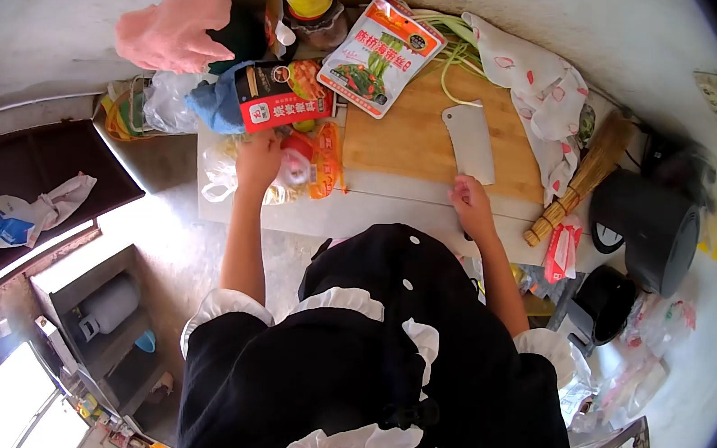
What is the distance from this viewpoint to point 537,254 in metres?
0.61

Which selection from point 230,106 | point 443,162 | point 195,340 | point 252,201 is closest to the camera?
point 195,340

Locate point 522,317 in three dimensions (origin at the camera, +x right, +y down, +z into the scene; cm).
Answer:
(27.7, 15.2, 38.4)

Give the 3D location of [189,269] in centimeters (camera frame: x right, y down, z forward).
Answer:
(-118.1, 31.7, 166.6)

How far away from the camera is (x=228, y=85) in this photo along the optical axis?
1.463ft

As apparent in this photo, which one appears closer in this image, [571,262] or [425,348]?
[425,348]

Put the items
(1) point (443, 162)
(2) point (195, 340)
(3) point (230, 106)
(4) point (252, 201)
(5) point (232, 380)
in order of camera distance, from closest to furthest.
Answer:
1. (5) point (232, 380)
2. (2) point (195, 340)
3. (4) point (252, 201)
4. (3) point (230, 106)
5. (1) point (443, 162)

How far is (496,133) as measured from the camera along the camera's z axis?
506mm

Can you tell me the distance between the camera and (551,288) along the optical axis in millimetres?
815

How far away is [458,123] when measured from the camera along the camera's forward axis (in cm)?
50.6

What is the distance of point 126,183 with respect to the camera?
4.401ft

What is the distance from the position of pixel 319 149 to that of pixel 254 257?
253mm

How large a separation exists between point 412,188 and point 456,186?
0.09m

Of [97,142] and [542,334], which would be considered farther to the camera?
[97,142]

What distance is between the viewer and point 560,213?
53.9 centimetres

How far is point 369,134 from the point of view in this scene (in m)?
0.52

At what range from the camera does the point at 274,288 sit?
1714mm

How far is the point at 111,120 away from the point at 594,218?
2394mm

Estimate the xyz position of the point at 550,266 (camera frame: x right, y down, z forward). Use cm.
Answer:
(52.0, 10.7, 61.0)

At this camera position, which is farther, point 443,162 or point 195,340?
point 443,162

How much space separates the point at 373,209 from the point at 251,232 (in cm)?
28.1

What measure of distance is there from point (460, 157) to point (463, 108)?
103 millimetres

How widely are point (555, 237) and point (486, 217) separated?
0.32 meters
